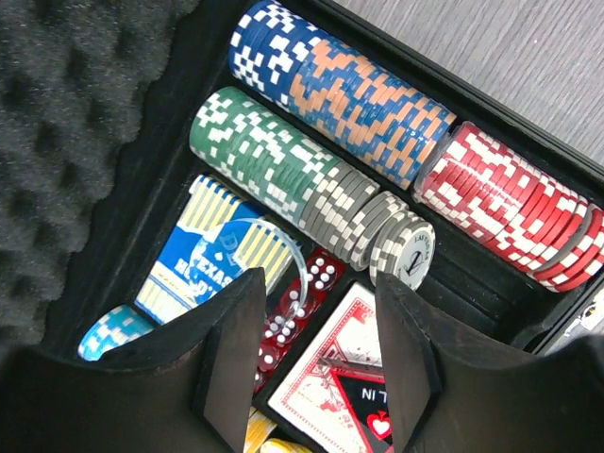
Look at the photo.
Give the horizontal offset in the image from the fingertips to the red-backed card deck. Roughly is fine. 5 mm to the right
